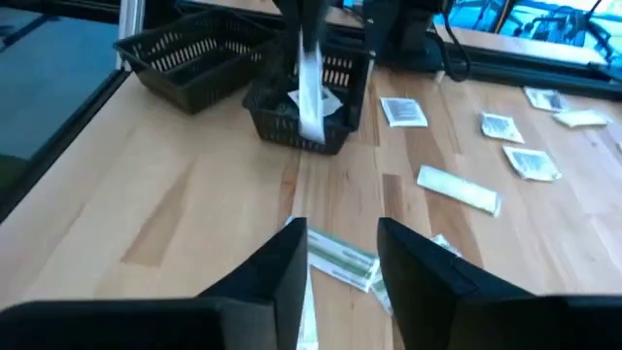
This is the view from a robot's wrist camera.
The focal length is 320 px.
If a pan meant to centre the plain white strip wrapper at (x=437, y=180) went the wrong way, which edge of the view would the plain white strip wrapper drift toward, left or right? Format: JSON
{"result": "right"}
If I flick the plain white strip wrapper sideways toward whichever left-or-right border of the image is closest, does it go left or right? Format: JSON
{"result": "right"}
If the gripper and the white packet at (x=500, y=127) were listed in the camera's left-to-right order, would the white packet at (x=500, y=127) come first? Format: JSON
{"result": "no"}
